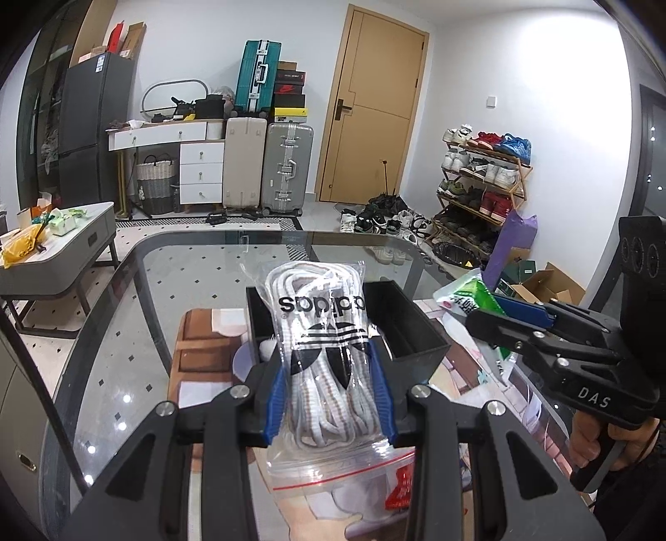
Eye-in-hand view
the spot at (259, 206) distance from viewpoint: 1.93 m
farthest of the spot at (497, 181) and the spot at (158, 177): the spot at (158, 177)
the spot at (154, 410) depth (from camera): 0.06 m
